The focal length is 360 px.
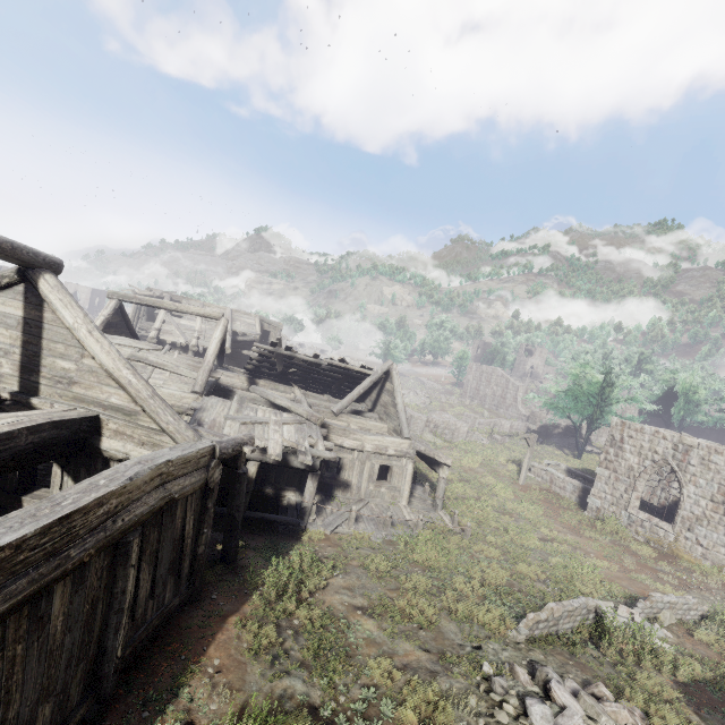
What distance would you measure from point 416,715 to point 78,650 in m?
4.92

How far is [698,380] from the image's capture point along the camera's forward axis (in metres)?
39.0

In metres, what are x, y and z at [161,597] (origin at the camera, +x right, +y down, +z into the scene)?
(-3.55, 4.15, 6.41)

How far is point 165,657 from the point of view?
20.1 feet

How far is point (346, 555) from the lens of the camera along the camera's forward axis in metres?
11.7

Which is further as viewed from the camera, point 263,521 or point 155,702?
point 263,521

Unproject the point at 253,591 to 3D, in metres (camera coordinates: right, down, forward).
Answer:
(-2.58, 5.41, 8.55)

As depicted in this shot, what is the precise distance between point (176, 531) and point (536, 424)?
45.8 m

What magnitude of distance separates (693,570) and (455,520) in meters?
10.4

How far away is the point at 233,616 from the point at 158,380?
31.4 ft

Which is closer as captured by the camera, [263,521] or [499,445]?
[263,521]

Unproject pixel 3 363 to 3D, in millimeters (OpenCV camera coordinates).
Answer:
(-7321, 12, 7402)

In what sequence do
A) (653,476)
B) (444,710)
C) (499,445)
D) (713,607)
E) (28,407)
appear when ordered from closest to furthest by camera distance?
(444,710)
(28,407)
(713,607)
(653,476)
(499,445)

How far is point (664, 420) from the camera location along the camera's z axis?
40906mm

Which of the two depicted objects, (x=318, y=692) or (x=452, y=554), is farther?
(x=452, y=554)

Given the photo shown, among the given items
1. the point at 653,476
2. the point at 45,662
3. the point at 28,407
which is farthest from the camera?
the point at 653,476

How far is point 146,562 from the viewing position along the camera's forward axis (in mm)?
5648

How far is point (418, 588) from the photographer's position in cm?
1001

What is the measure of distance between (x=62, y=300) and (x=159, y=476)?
455 centimetres

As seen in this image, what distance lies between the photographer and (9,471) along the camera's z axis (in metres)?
5.76

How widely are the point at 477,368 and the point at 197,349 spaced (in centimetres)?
4358

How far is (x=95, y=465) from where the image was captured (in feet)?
23.9

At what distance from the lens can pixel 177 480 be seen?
6.09 m
